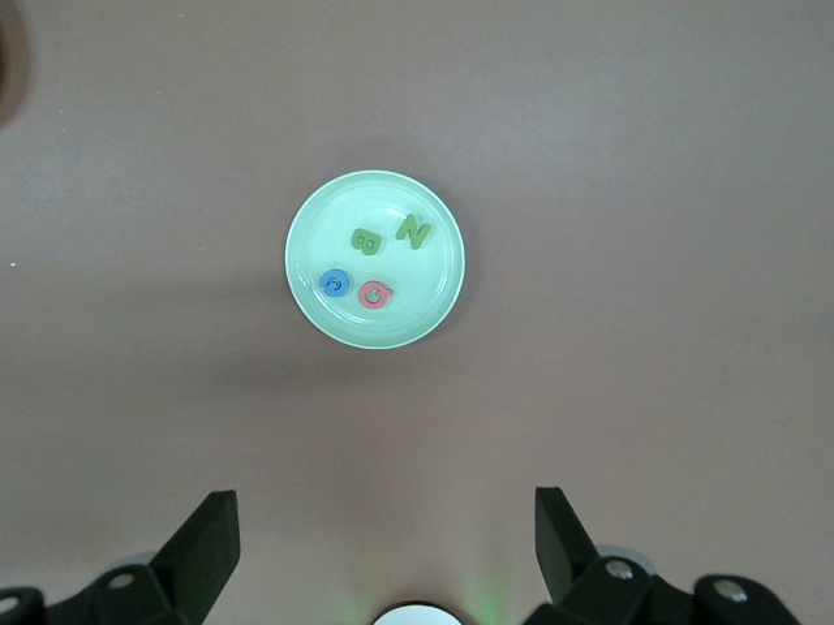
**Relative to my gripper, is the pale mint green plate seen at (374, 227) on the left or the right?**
Left.

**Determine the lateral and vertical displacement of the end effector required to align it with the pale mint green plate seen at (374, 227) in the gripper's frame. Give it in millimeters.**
Left: 36 mm, then up: 110 mm.

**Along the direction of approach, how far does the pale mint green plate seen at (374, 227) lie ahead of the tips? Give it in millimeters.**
About 420 mm.

